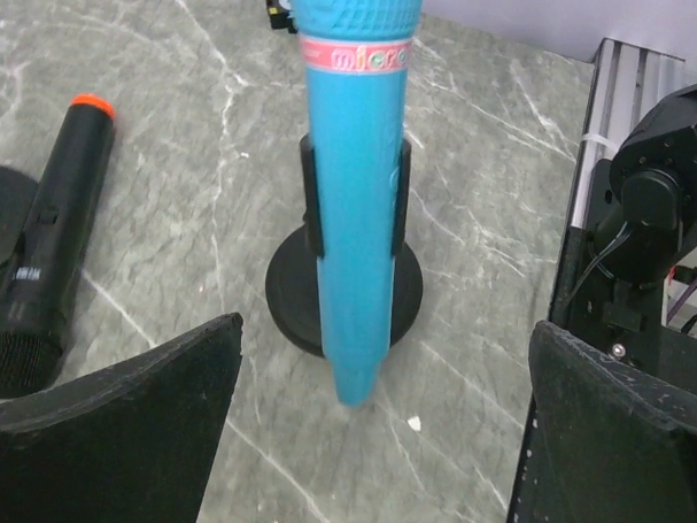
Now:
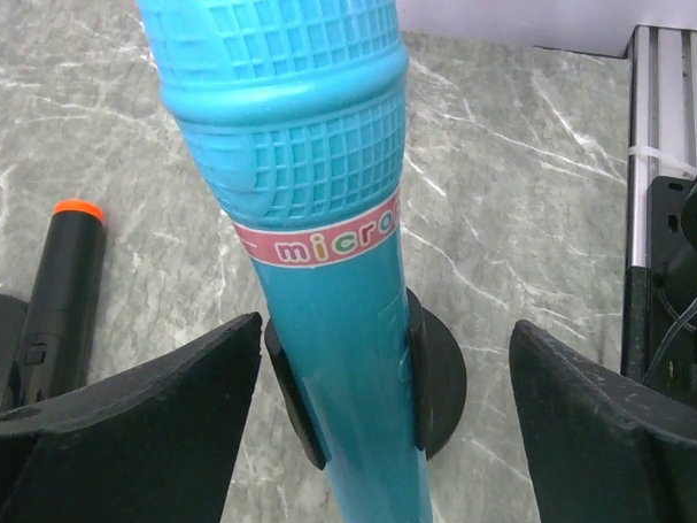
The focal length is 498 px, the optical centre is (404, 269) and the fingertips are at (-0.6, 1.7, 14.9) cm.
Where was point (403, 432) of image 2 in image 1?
[383, 237]
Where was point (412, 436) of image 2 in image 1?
[389, 244]
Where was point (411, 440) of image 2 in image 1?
[387, 247]
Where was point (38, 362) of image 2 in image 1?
[50, 222]
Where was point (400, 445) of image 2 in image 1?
[381, 247]
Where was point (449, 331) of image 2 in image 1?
[414, 255]
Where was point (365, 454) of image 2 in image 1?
[354, 247]
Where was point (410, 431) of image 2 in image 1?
[388, 239]
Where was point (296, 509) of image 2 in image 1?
[264, 377]
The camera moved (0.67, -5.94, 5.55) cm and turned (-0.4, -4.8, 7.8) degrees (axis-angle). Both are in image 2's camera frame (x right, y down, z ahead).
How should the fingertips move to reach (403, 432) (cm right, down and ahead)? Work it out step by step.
Same point in image 1: (383, 237)
Lens distortion: small
With the camera's turn undone = (383, 237) rotated by (0.4, 4.8, -7.8) degrees = (420, 234)
Parallax in y = 234 - 432 = -198 px
Pixels from centre = 234 - 269 = -35 px
Depth = (focal length · move down - pixels from centre · move ahead) / parallax = (498 · (-5.94) - (-35) · 5.55) / (-198) = (-2958.12 - (-194.25)) / (-198) = -2763.87 / (-198) = 14.0 cm
Right of the camera = (x - centre x) · depth / focal length = (403 - 404) · 14.0 / 498 = 0.0 cm
Down from the camera = (y - centre y) · depth / focal length = (432 - 269) · 14.0 / 498 = 4.6 cm
From the fingertips = (right, down, depth) - fingertips = (0.0, 4.6, 14.0) - (-0.6, 1.7, 14.9) = (0.6, 2.9, -0.9) cm
Between the fingers? maybe
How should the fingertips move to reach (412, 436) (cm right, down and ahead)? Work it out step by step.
Same point in image 1: (389, 244)
Lens distortion: small
With the camera's turn undone = (389, 244) rotated by (0.4, 4.8, -7.8) degrees = (427, 240)
Parallax in y = 240 - 436 = -196 px
Pixels from centre = 240 - 269 = -29 px
Depth = (focal length · move down - pixels from centre · move ahead) / parallax = (498 · (-5.94) - (-29) · 5.55) / (-196) = (-2958.12 - (-160.95)) / (-196) = -2797.17 / (-196) = 14.3 cm
Right of the camera = (x - centre x) · depth / focal length = (412 - 404) · 14.3 / 498 = 0.2 cm
Down from the camera = (y - centre y) · depth / focal length = (436 - 269) · 14.3 / 498 = 4.8 cm
From the fingertips = (right, down, depth) - fingertips = (0.2, 4.8, 14.3) - (-0.6, 1.7, 14.9) = (0.8, 3.1, -0.6) cm
Between the fingers? maybe
